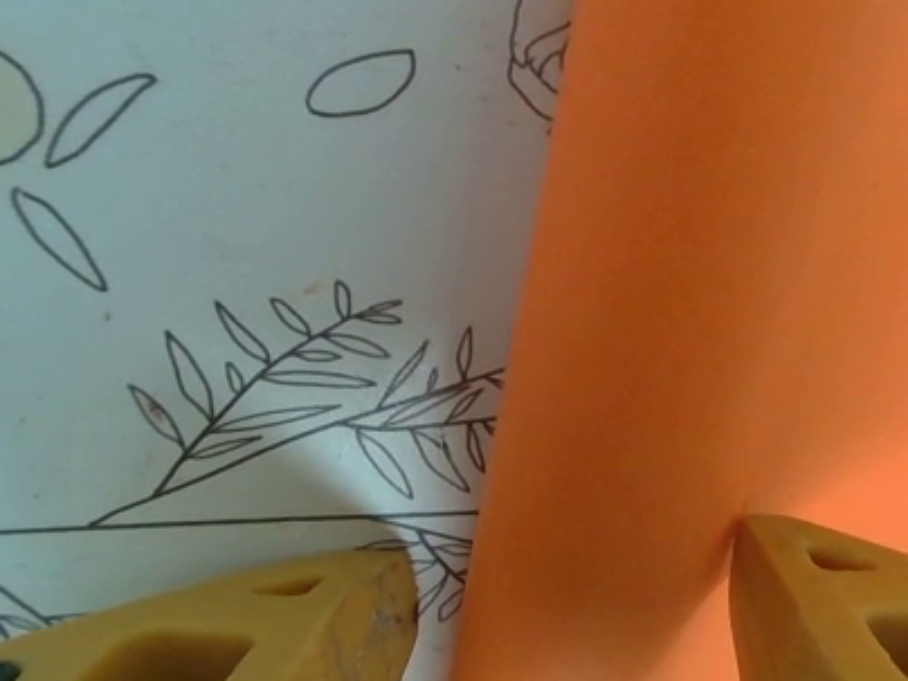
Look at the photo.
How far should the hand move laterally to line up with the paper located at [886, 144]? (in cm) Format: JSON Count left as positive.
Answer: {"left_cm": -2.8}
